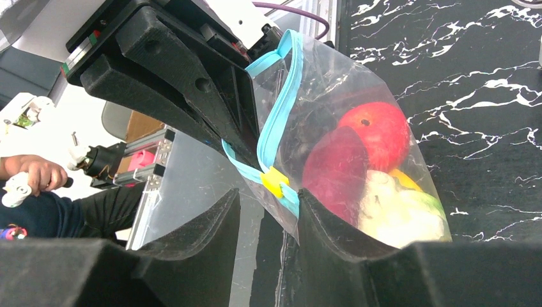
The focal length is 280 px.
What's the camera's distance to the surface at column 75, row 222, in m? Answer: Roughly 1.016 meters
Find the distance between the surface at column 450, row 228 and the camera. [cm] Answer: Roughly 29.6 centimeters
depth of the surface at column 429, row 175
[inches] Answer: Roughly 12.6 inches
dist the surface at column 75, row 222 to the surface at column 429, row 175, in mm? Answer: Roughly 1167 millimeters
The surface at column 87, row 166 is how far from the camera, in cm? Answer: Roughly 90.4 centimeters
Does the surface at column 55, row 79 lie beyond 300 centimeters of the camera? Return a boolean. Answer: False
